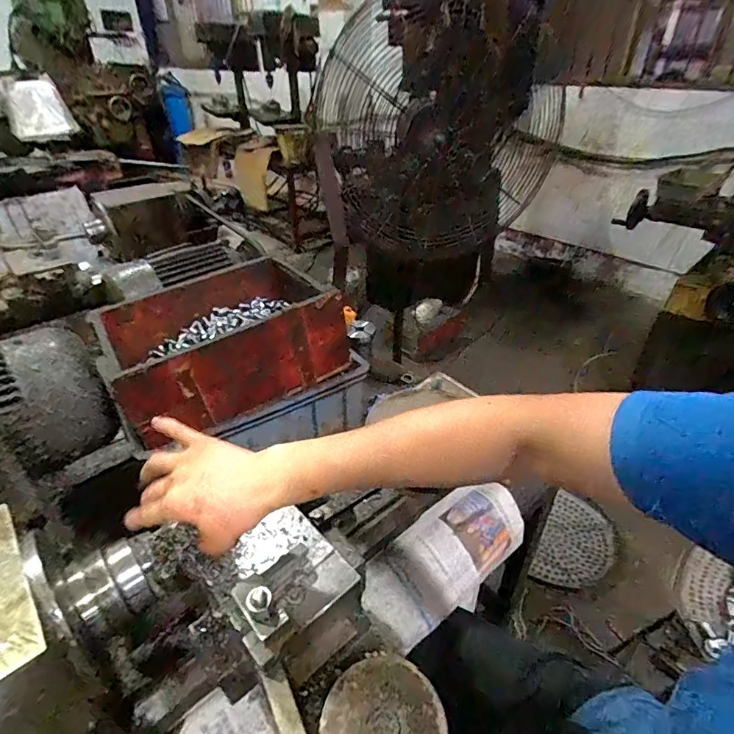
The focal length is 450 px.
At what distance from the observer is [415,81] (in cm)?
166.8

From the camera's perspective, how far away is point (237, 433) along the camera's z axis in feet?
2.320

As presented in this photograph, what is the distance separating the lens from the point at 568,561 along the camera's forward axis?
139.3 cm

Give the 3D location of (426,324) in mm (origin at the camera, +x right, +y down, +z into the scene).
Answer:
(318, -224, 2388)

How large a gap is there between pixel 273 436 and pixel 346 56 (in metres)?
0.956

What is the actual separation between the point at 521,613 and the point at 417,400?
923 millimetres

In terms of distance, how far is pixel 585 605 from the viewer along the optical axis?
1302mm

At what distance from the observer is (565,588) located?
4.422 feet

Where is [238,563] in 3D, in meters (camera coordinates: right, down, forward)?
(-0.127, 0.194, 0.445)

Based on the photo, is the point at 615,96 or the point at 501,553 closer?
the point at 501,553

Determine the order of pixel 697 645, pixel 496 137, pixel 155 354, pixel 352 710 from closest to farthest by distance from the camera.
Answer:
pixel 352 710 → pixel 697 645 → pixel 155 354 → pixel 496 137

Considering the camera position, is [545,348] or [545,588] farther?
[545,348]

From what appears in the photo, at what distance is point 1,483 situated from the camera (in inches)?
20.58

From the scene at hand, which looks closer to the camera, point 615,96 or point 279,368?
point 279,368

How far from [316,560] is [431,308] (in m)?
2.090

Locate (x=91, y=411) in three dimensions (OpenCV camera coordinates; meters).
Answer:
(-0.383, 0.062, 0.626)

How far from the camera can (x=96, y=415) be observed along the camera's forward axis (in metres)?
0.632

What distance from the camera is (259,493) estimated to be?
0.368 meters

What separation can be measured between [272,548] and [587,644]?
118.6cm

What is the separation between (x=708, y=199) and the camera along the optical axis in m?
1.855

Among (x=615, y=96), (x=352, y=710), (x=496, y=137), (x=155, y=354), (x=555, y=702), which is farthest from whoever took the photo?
(x=615, y=96)

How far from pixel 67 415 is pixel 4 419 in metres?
0.069

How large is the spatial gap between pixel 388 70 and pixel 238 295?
0.659 metres
